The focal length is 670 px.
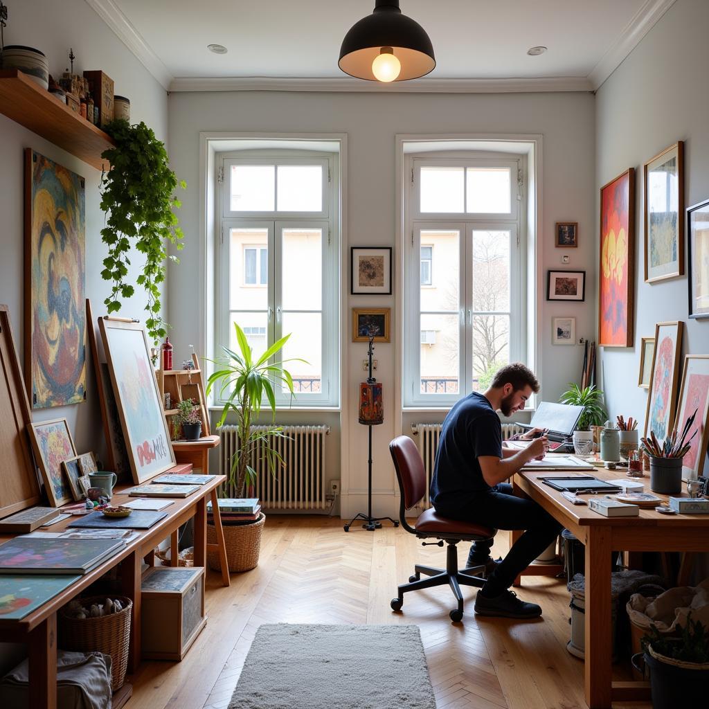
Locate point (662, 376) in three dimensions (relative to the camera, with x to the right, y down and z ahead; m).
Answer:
(1.76, 0.12, 3.80)

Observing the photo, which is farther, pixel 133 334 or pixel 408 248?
pixel 408 248

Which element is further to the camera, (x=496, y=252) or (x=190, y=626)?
(x=496, y=252)

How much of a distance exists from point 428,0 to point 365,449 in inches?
124

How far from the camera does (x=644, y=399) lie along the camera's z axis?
415 centimetres

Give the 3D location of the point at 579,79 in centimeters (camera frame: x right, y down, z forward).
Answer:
(173, -211, 510)

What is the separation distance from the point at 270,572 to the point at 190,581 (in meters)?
1.10

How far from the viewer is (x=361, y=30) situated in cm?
264

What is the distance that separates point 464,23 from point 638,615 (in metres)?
3.53

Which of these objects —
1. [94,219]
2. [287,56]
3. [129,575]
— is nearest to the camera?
[129,575]

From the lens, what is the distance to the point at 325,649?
2975 millimetres

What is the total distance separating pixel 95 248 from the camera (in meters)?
3.77

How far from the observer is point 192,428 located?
14.3 ft

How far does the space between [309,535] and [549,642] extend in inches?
83.2

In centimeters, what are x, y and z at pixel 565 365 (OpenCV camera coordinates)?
(165, 8, 520)

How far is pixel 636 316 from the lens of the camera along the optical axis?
4.35m

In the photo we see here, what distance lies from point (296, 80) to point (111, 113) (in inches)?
78.8

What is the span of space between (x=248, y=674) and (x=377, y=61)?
257cm

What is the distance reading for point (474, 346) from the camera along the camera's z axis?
5.43 metres

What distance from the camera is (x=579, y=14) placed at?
4.11 meters

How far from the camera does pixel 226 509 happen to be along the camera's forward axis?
13.5 feet

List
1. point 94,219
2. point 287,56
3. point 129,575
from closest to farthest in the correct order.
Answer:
point 129,575
point 94,219
point 287,56

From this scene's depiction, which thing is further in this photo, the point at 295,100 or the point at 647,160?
the point at 295,100
